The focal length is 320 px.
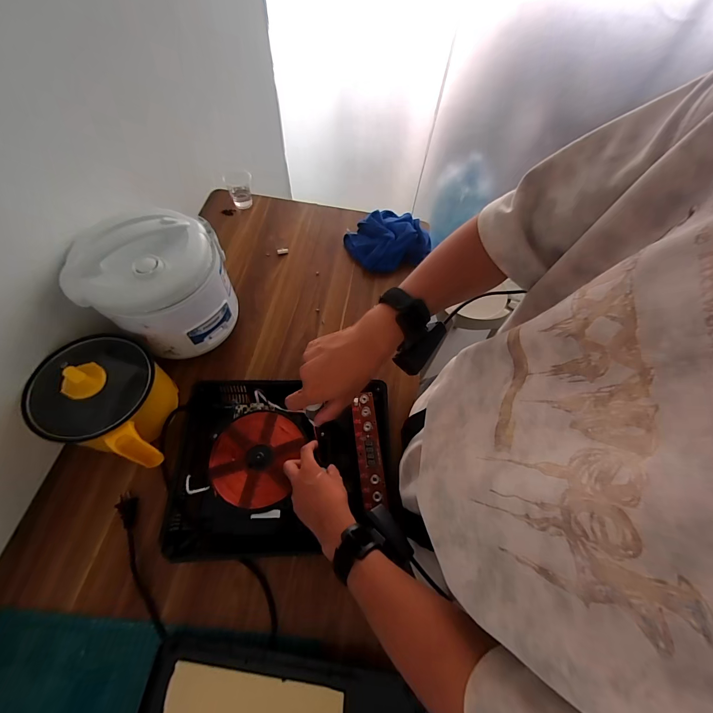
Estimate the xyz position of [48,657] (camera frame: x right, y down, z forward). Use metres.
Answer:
(-0.406, 0.398, 0.427)

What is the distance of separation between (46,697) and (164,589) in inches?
6.10

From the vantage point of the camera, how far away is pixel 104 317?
0.520 metres

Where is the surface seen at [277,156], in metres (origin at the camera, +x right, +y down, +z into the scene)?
(-0.376, -0.950, 1.540)

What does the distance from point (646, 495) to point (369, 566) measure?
0.904 ft

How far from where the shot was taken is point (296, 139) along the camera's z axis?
1.513m

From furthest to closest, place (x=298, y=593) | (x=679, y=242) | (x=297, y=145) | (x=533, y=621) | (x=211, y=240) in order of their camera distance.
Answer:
(x=297, y=145) > (x=211, y=240) > (x=298, y=593) > (x=533, y=621) > (x=679, y=242)

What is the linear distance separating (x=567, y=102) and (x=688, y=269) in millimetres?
1563

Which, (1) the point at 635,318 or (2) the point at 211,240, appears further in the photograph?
(2) the point at 211,240

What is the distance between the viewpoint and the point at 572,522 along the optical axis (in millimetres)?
189

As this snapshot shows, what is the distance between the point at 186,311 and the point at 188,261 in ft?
0.257

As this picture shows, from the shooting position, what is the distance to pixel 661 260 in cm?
18.7

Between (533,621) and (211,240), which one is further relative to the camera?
(211,240)

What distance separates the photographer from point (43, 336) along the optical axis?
489 millimetres

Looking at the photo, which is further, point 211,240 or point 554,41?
point 554,41

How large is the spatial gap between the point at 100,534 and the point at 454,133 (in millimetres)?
1668

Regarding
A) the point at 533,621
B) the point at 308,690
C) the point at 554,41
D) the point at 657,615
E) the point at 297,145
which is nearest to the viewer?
the point at 657,615

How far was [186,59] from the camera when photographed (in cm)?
114.9

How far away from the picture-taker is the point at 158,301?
0.490 m

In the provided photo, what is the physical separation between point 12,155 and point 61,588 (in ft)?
5.473

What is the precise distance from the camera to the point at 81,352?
0.513 meters

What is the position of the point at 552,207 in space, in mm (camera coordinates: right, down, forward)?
(178, -135, 294)

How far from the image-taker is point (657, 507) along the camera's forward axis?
0.506ft
